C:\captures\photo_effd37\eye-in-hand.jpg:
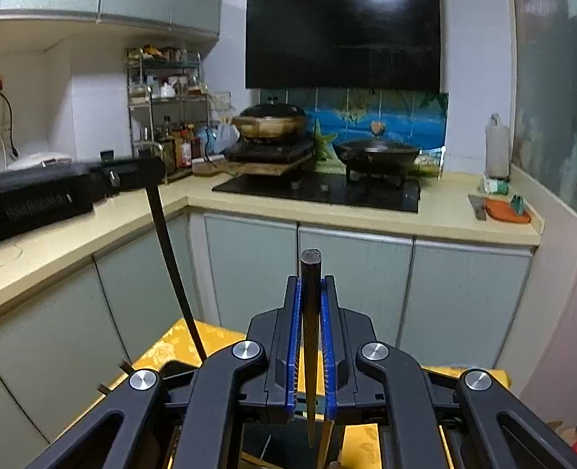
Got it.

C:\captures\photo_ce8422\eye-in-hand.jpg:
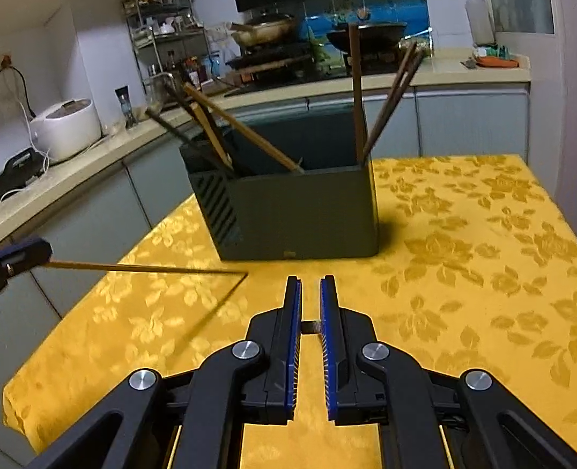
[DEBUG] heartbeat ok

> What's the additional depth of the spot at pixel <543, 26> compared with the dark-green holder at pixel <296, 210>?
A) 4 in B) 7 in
B
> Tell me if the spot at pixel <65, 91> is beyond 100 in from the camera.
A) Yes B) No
B
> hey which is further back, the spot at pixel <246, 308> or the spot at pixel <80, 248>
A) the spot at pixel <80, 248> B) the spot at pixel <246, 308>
A
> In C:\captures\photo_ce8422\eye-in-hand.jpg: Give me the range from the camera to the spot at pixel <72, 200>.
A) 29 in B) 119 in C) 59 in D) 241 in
A
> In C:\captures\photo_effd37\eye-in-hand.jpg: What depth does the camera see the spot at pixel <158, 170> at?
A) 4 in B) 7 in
B
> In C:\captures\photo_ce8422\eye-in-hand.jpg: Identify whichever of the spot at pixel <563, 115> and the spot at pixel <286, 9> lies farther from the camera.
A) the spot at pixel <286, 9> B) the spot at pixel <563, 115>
A
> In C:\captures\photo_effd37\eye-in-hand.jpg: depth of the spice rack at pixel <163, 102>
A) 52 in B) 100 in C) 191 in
A
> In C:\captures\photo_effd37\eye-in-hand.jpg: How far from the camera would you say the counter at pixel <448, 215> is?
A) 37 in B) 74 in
A
